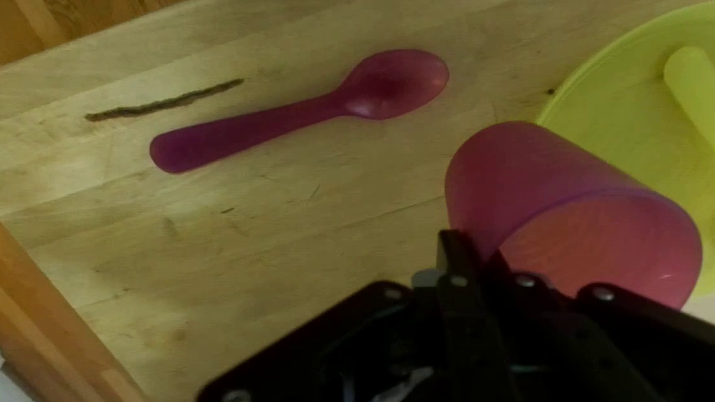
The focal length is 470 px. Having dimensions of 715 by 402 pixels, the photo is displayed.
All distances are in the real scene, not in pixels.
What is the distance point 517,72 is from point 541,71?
0.013 m

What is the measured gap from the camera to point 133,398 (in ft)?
5.238

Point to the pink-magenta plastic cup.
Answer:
(549, 178)

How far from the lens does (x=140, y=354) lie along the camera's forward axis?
321 millimetres

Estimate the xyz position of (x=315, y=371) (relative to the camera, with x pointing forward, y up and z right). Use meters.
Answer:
(0.093, -0.034, -0.008)

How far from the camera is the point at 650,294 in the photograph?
0.168 metres

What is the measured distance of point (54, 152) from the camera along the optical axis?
252 millimetres

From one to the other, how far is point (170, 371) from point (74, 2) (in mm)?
992

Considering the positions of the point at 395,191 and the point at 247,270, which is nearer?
the point at 395,191

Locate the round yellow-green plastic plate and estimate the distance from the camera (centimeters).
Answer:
(617, 113), 25.4 centimeters

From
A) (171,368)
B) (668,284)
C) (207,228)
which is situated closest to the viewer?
(668,284)

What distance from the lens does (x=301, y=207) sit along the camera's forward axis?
27.4 centimetres

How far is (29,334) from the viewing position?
143.6 cm

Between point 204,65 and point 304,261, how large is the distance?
0.125 m

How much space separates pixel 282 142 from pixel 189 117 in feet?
0.157

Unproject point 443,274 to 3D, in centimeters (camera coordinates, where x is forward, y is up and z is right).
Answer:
(13.3, -2.1, 2.5)

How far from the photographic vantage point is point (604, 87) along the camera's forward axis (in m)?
0.246

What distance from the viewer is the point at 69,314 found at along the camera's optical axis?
4.624 feet
